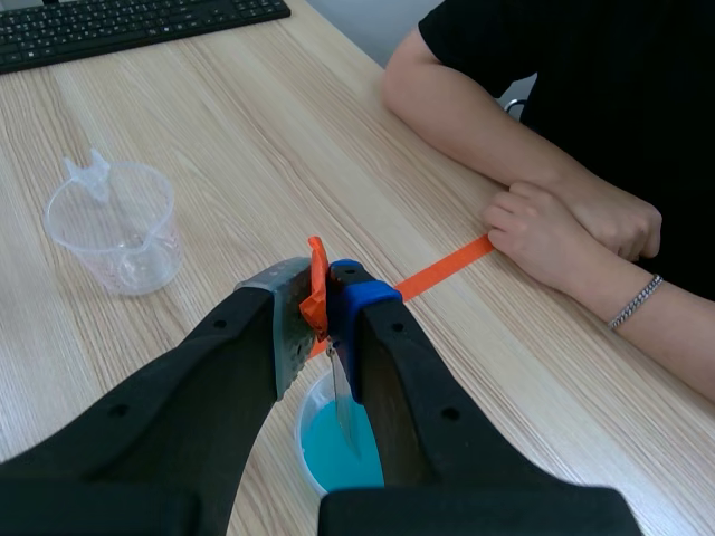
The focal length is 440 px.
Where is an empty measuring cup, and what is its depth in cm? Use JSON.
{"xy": [113, 229], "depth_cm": 40.0}
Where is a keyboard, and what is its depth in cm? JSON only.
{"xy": [113, 24], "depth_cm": 59.8}
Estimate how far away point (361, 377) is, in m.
0.105
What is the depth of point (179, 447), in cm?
6.8
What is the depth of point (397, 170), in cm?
51.7
